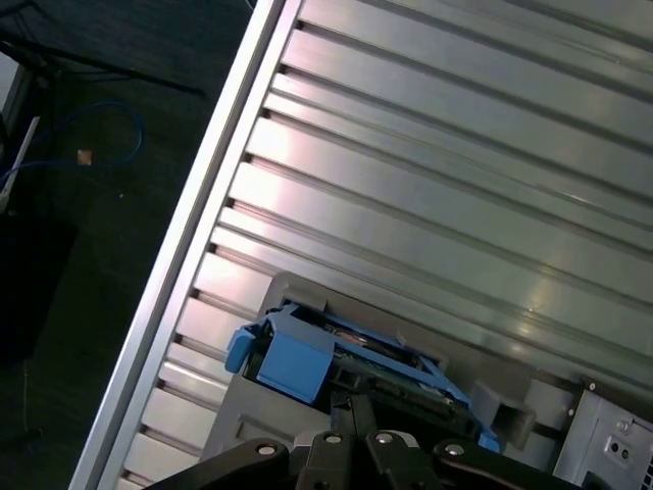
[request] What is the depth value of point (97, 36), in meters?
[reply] 1.234m
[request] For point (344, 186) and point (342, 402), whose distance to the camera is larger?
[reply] point (344, 186)
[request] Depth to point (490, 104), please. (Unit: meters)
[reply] 0.326m
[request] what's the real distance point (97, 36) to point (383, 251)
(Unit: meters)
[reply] 1.353m
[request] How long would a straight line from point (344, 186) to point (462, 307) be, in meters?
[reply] 0.136m
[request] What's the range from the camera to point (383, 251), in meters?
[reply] 0.326m
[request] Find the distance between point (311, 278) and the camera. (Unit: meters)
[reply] 0.327m
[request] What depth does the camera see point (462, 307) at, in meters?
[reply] 0.322m
